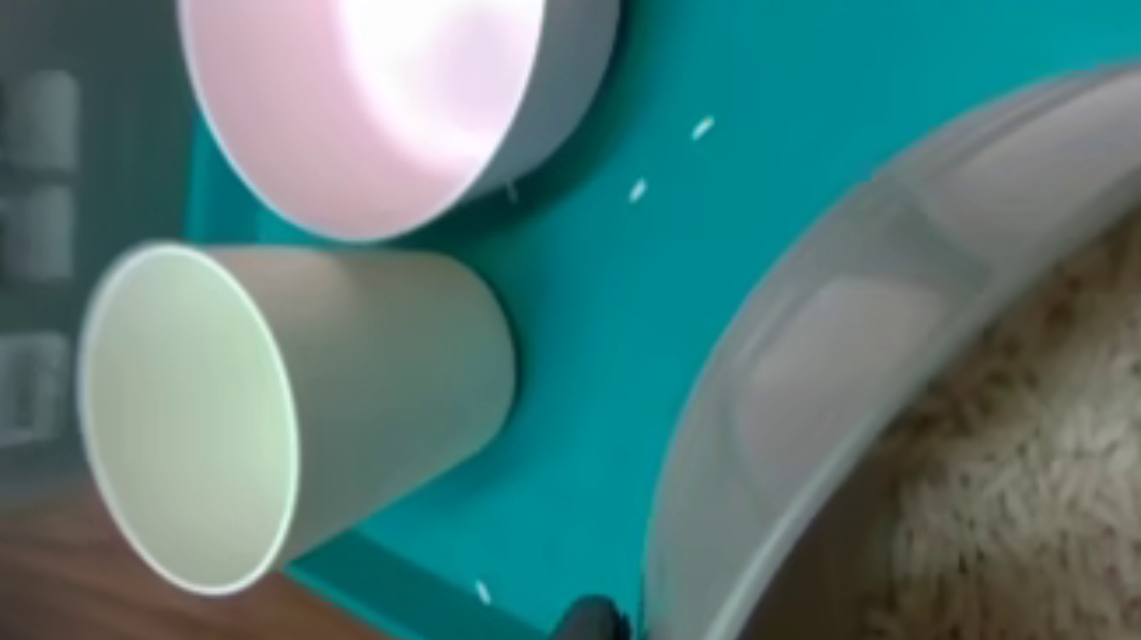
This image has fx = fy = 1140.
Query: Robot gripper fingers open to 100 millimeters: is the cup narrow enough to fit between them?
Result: yep
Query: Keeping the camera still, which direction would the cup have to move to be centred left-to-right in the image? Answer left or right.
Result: right
